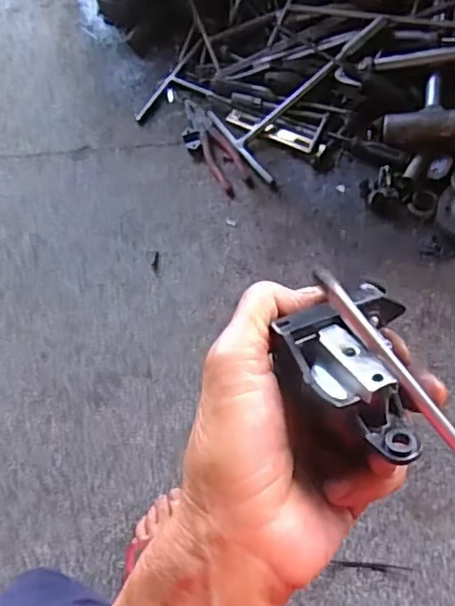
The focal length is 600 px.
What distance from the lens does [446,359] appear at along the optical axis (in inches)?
29.20

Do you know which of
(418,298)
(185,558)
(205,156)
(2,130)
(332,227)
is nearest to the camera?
(185,558)

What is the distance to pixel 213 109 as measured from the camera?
997mm

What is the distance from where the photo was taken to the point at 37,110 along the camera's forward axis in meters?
1.077

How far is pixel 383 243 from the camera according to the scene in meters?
0.838

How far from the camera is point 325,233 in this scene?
866mm

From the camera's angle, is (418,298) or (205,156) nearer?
(418,298)

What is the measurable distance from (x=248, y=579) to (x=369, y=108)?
33.18 inches

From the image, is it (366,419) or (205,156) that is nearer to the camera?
(366,419)

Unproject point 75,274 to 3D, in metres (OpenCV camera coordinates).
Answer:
(-0.221, -0.040, 0.914)

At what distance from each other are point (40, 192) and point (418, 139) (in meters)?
0.591

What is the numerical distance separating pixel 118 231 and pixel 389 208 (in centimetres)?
40.7

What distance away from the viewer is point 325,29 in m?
0.964

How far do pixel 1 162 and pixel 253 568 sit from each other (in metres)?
0.970

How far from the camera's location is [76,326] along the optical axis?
87.0cm

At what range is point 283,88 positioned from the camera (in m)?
0.952

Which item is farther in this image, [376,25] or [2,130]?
[2,130]

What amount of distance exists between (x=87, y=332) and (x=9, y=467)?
203 mm

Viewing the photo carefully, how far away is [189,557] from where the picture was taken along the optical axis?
0.200 metres

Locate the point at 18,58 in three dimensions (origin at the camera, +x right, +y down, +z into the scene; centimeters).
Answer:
(-36.9, -43.6, 115.2)

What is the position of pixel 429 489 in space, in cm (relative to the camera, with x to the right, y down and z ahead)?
(23.9, 22.1, 67.1)

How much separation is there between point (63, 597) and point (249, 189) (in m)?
0.712

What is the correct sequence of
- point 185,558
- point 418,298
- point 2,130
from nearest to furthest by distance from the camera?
1. point 185,558
2. point 418,298
3. point 2,130
